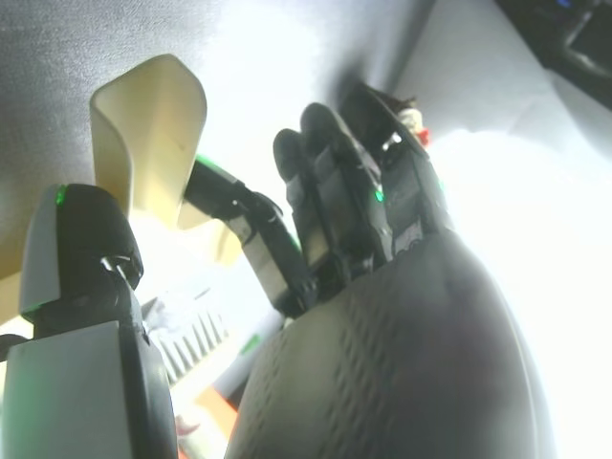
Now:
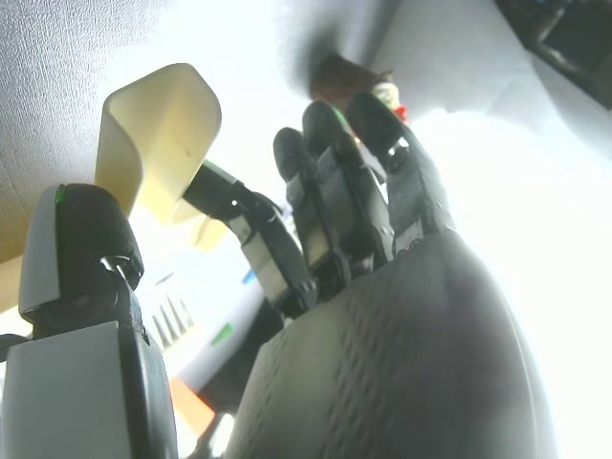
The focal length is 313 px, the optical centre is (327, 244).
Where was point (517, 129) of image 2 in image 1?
[540, 147]
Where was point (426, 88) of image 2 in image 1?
[447, 109]
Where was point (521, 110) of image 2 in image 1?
[543, 129]
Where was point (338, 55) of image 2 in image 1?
[364, 85]
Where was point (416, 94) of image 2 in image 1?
[439, 116]
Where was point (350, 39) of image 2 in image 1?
[375, 68]
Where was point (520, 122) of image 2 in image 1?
[542, 141]
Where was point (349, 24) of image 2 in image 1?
[374, 55]
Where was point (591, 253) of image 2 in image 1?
out of view
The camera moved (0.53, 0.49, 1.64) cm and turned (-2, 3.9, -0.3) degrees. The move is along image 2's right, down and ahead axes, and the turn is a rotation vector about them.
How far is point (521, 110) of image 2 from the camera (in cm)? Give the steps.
Match in image 1: (543, 129)
Lens distortion: small
Corrected for the turn = (543, 129) rotated by (2, -3.9, 0.3) degrees = (516, 123)
Shift in y = 123 − 110 = 13 px
Pixels from centre = 123 − 244 = -121 px
Depth = (focal length × move down − pixels from centre × move ahead) / shift = (313 × 0.49 − (-121) × 1.64) / 13 = (153.37 − (-198.44)) / 13 = 351.81 / 13 = 27.1 cm
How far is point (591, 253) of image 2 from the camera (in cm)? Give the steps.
Match in image 1: out of view, so can't triangulate
Estimated depth ≈ 30.2 cm
